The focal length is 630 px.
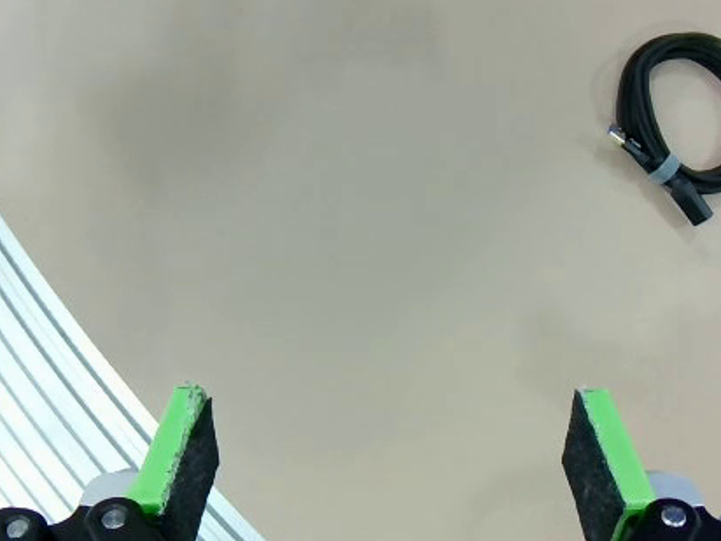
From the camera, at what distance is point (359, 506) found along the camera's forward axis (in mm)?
405

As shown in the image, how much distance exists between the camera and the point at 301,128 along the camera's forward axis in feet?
1.40

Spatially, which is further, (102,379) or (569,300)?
(102,379)

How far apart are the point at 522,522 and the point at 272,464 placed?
17.4cm

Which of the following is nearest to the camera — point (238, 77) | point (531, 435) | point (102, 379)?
point (531, 435)

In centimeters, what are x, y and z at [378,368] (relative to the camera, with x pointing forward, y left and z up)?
(41.2, -1.2, -6.4)

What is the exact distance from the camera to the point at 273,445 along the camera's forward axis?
41.1cm

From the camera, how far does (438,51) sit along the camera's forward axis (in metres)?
0.43

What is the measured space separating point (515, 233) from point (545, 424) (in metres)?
0.13

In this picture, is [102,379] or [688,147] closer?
[688,147]

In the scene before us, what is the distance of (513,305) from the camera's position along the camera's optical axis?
410mm

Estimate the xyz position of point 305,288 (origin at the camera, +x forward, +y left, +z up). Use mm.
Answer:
(418, 36, -12)

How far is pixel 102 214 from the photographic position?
429 millimetres

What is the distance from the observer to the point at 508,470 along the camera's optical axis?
40.2 centimetres

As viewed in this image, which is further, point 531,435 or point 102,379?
point 102,379

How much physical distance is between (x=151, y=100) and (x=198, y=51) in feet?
0.16

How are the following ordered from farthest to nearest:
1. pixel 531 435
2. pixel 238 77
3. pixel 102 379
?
pixel 102 379, pixel 238 77, pixel 531 435

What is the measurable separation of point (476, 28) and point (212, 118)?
0.655ft

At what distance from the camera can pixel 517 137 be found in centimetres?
41.9

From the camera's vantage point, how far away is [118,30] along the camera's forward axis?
44.0 cm

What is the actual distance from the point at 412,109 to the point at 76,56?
0.27 m

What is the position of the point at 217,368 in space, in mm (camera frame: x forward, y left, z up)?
(417, 96, -67)

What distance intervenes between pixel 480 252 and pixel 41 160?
0.33 m
